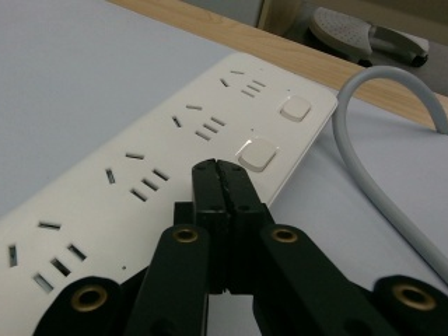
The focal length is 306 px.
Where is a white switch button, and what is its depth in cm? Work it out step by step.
Pixel: (257, 153)
Edges: (245, 146), (268, 162)
Span in the image = √((268 - 245)² + (162 - 146)²) = 28 px
Actual span ≈ 1.2 cm
Distance = focal length · actual span / span in the image = 306 · 1.2 / 28 = 13.1 cm
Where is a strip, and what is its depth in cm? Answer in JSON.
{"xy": [123, 203], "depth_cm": 10.9}
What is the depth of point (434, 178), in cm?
17.2
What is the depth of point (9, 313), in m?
0.083
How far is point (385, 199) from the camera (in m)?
0.151
